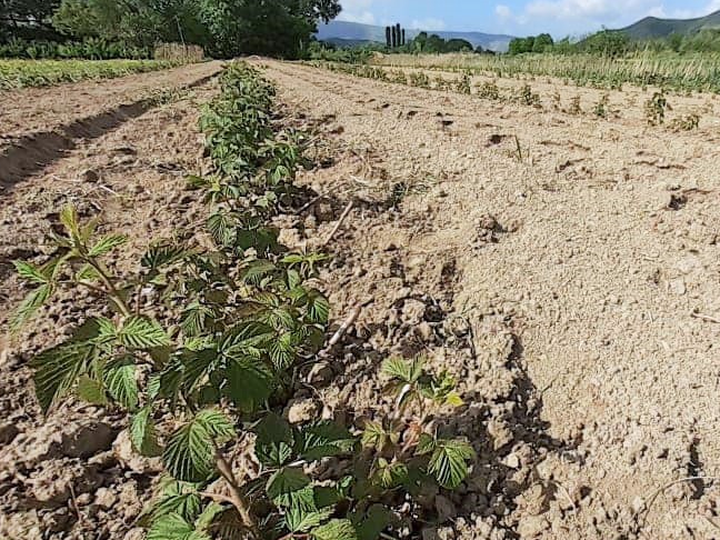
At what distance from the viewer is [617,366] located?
2.08 meters

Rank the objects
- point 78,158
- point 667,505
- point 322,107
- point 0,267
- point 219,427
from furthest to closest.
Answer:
point 322,107, point 78,158, point 0,267, point 667,505, point 219,427

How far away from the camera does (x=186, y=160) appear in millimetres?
5678

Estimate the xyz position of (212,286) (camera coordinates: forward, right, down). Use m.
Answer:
(2.27, -0.51, 0.06)

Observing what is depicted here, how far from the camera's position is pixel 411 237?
10.7 ft

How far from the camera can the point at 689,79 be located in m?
12.5

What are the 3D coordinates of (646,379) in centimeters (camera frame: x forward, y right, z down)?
(199, 114, 44)

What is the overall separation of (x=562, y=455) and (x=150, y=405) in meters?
1.23

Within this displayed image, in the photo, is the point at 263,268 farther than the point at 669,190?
No

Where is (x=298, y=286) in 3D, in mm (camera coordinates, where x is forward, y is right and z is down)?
(2018, -187, 56)

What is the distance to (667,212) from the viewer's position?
3223mm

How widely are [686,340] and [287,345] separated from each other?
1.69 meters

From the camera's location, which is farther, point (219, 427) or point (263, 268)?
point (263, 268)

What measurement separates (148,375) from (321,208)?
6.62 feet

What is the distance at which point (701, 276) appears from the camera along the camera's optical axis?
257cm

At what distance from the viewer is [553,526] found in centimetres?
152

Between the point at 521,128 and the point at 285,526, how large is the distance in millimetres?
5536

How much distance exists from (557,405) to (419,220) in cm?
178

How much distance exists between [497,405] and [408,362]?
0.50 metres

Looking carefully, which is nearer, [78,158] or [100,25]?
[78,158]

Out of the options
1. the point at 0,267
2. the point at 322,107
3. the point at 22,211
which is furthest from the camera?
the point at 322,107

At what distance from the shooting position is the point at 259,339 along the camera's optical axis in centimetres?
126

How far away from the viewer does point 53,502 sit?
1.82m
